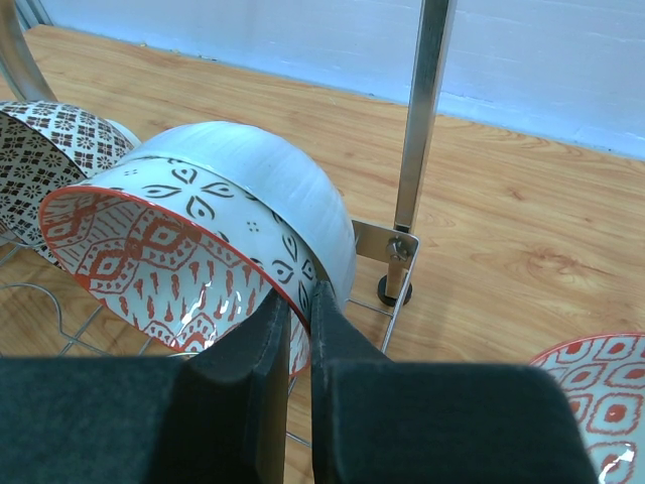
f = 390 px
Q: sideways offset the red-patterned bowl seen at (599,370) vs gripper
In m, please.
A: I'd say 0.12 m to the right.
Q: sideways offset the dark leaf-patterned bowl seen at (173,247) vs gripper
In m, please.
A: I'd say 0.06 m to the left.
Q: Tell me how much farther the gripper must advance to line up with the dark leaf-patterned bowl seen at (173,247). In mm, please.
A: Close to 35 mm.
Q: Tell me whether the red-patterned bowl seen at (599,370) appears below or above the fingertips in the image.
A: In the image, the red-patterned bowl seen at (599,370) is below the fingertips.
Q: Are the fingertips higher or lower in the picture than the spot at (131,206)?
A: In the picture, the fingertips appear lower than the spot at (131,206).
